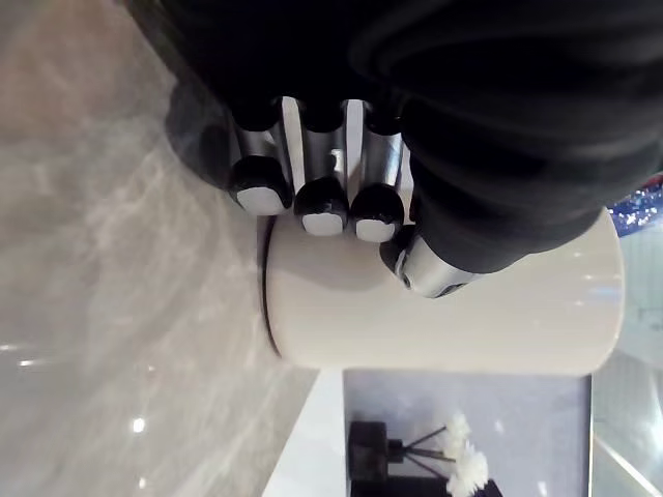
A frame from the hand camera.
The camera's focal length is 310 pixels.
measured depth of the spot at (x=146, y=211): 8.0 cm
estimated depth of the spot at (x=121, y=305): 7.5 cm
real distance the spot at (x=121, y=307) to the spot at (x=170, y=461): 5.5 cm
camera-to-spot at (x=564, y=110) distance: 4.2 cm
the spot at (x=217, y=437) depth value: 11.8 cm
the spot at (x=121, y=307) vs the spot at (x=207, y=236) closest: The spot at (x=121, y=307)
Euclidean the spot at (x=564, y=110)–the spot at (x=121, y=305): 9.4 cm
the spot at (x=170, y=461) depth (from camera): 9.6 cm
